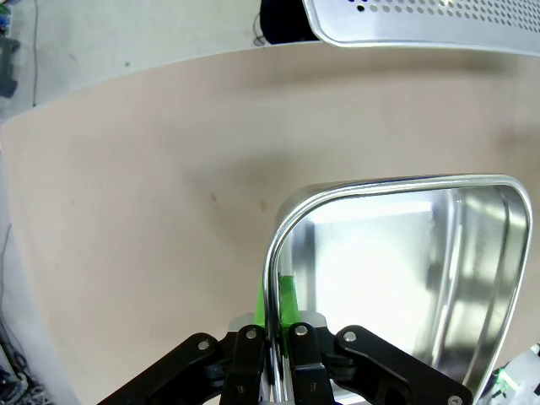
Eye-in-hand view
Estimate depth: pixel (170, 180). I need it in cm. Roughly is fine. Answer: 35 cm from the camera.
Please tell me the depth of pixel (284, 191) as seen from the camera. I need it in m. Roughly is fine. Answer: 0.36 m from the camera.
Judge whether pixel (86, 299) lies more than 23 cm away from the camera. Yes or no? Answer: yes
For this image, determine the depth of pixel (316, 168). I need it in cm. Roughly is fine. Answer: It's roughly 36 cm from the lens.
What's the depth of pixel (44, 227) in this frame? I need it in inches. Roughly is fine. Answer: Pixel (44, 227) sits about 13 in away.
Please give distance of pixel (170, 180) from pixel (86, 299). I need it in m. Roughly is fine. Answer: It comes to 0.21 m.
